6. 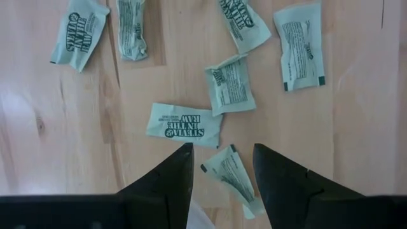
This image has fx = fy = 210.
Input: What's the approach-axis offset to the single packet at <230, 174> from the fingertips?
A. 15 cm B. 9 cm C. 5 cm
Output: C
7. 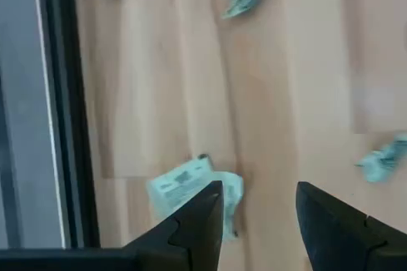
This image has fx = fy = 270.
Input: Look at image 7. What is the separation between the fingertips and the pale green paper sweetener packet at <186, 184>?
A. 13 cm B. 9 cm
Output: A
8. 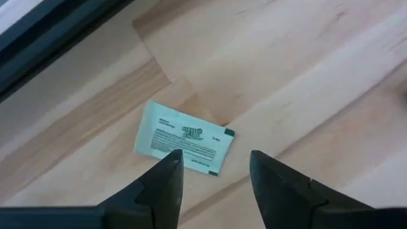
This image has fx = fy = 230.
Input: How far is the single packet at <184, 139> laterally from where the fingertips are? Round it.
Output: Left: 2 cm
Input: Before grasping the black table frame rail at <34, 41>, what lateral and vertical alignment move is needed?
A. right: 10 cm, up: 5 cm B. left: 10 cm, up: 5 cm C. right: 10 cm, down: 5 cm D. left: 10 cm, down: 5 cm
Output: B
